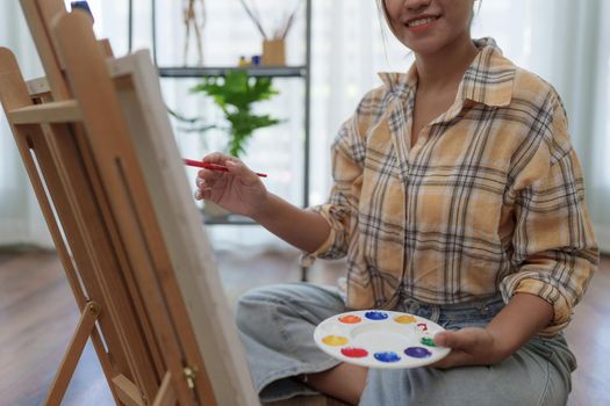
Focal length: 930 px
Q: Of the two, the artist palette at (380,339) and the green potted plant at (234,113), which is closest to the camera?
(A) the green potted plant (B) the artist palette
A: (B) the artist palette
Q: Work out how far the shirt collar at (474,79) is from the camera's viewpoint.
(A) 3.0 ft (B) 6.8 ft (C) 4.5 ft
A: (C) 4.5 ft
Q: Tell me how far into the scene the shelf at (229,69) sits, measured from the camera.
(A) 8.1 ft (B) 13.6 ft
A: (A) 8.1 ft
Q: Which is farther out, the spot at (483,302) or the spot at (101,243)?
(A) the spot at (101,243) (B) the spot at (483,302)
A: (B) the spot at (483,302)
Q: What depth would a depth sensor at the camera report for the plaid shirt at (460,194)?
(A) 4.5 ft (B) 3.1 ft
A: (A) 4.5 ft
Q: Work out how far the rolled-up sleeve at (552,229) is from the camera's viewpoint.
(A) 0.9 ft (B) 9.5 ft (C) 4.4 ft (D) 2.0 ft
A: (C) 4.4 ft
Q: Could you figure out which of the spot at (515,41) and the spot at (410,205) is farther away?
(A) the spot at (515,41) (B) the spot at (410,205)
A: (A) the spot at (515,41)
Q: Please estimate how far the rolled-up sleeve at (552,229) lies from the shirt collar at (474,79).
(A) 1.4 ft (B) 0.8 ft
A: (B) 0.8 ft
